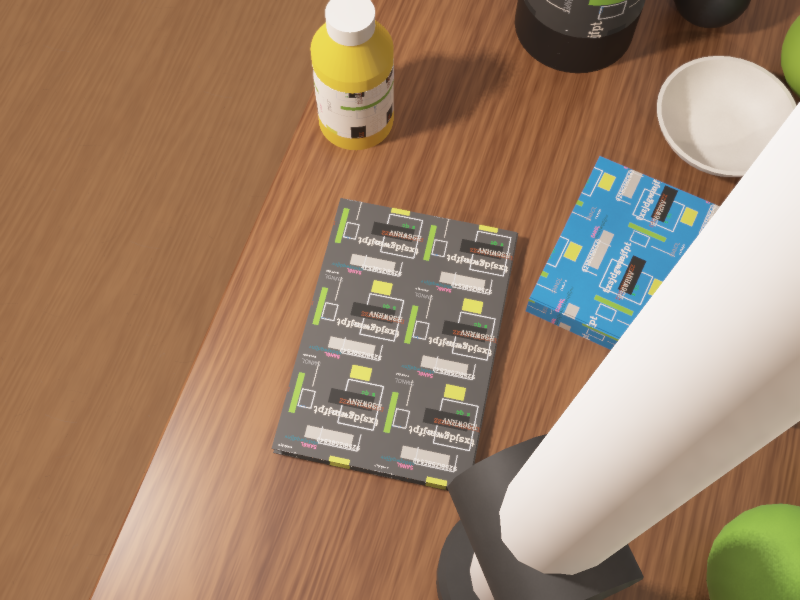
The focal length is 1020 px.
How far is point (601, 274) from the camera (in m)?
0.646
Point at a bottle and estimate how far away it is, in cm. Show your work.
Pixel: (353, 75)
Edges: (313, 75), (393, 75)
Size in pixels = 393 - 313 = 80 px
True size ≈ 5.1 cm
Distance from the camera = focal length · true size / size in pixels = 1020 · 5.1 / 80 = 65.0 cm
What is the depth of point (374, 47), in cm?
62.8
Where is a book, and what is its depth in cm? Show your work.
Pixel: (398, 345)
Edges: (306, 323), (493, 363)
Size in pixels = √((493 - 306)² + (363 - 323)²) = 191 px
True size ≈ 12.0 cm
Distance from the camera = focal length · true size / size in pixels = 1020 · 12.0 / 191 = 64.1 cm
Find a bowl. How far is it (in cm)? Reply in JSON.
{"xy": [722, 113], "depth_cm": 71.6}
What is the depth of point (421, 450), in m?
0.609
